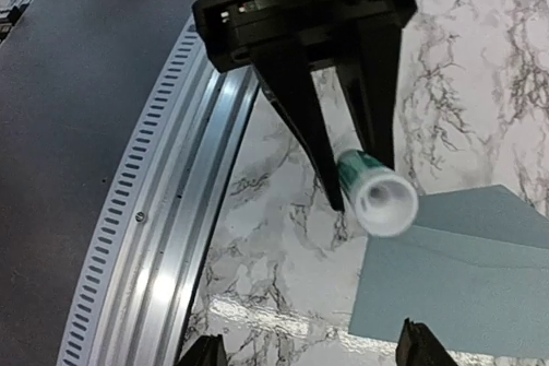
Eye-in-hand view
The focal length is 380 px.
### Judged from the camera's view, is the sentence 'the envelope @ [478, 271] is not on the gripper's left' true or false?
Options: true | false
true

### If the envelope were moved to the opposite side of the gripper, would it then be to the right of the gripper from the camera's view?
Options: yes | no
no

